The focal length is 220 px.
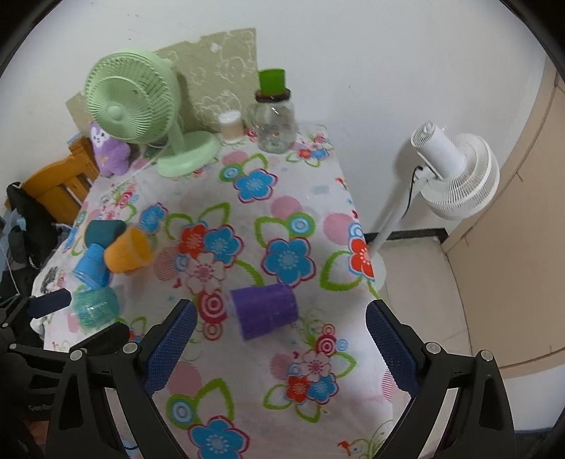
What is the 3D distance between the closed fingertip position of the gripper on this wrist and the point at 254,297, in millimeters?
110

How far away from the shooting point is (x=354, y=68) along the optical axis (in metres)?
0.39

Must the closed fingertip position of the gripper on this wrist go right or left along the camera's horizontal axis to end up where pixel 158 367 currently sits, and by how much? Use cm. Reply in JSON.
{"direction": "left", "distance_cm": 5.0}

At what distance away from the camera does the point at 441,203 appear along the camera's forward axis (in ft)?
1.52

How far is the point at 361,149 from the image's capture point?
0.62 meters

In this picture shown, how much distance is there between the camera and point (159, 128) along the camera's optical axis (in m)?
0.31

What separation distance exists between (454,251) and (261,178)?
1235 mm

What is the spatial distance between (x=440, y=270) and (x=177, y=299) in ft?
4.44

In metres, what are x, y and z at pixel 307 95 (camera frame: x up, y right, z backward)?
(0.375, 0.069, -0.466)

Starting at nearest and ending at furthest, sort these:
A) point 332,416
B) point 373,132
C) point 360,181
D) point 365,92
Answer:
point 332,416 → point 365,92 → point 373,132 → point 360,181

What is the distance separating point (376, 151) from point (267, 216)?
0.49 meters

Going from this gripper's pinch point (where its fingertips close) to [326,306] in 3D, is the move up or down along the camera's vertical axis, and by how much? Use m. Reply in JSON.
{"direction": "down", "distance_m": 0.053}

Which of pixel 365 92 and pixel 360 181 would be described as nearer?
pixel 365 92

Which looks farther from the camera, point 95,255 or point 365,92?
point 365,92

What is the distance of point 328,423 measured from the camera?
0.20m

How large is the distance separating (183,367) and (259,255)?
20.5 cm

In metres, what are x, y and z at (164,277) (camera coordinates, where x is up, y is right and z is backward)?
(-0.059, -0.191, -0.318)

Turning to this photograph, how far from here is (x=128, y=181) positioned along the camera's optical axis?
0.46 metres

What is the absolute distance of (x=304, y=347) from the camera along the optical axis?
0.849 feet

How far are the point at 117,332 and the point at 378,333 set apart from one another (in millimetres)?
159

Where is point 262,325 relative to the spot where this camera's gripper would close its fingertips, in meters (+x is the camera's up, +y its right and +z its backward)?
(-0.056, -0.021, -0.098)

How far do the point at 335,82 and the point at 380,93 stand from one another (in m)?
0.14

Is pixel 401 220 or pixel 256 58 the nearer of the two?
pixel 256 58

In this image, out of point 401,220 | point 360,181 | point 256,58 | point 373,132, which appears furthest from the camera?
point 401,220

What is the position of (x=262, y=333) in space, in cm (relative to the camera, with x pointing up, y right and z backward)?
(-10.5, -2.1, -23.2)

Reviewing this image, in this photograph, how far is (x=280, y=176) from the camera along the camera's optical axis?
16.62 inches

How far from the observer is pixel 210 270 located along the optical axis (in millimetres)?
321
